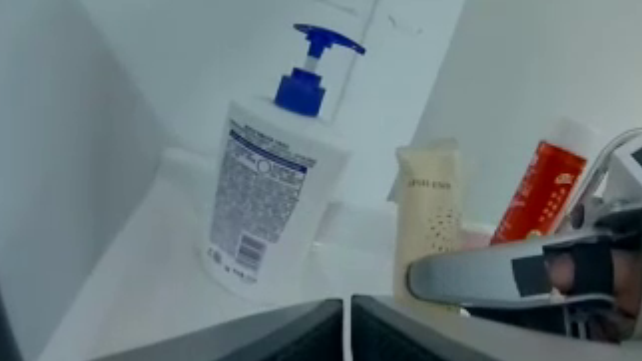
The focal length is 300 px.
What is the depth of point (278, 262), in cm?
19.6
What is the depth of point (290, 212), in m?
0.185
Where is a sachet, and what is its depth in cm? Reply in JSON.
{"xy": [427, 202], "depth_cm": 19.2}
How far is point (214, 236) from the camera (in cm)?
20.2
